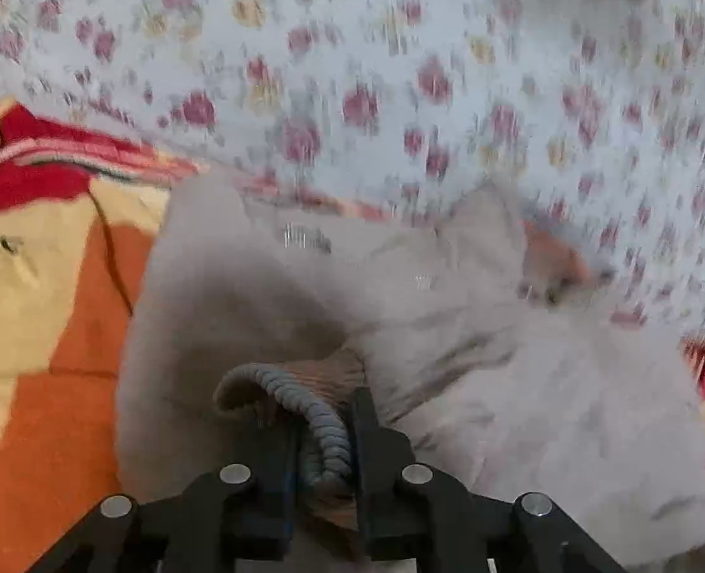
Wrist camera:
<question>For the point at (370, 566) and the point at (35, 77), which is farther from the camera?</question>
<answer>point at (35, 77)</answer>
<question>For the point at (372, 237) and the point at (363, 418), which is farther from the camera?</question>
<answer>point at (372, 237)</answer>
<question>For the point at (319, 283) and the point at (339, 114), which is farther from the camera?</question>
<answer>point at (339, 114)</answer>
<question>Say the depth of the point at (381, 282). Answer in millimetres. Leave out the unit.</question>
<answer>224</answer>
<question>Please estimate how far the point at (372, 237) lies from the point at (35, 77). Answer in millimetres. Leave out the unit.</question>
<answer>289</answer>
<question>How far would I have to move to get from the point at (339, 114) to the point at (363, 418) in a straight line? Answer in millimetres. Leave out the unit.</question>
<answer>212</answer>
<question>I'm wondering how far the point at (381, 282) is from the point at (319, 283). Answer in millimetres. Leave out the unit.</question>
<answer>40</answer>
